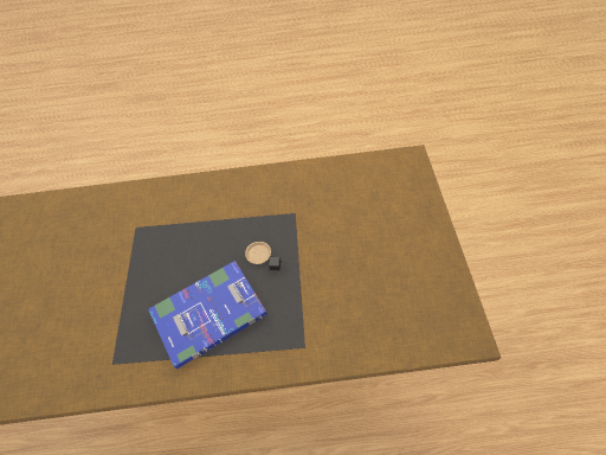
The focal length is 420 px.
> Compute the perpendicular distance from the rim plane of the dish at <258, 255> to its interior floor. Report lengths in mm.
7
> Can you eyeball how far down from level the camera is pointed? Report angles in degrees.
57
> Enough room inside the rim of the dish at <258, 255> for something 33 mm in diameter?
yes
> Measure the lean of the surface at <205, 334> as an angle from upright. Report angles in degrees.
90
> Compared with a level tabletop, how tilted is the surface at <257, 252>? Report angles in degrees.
1
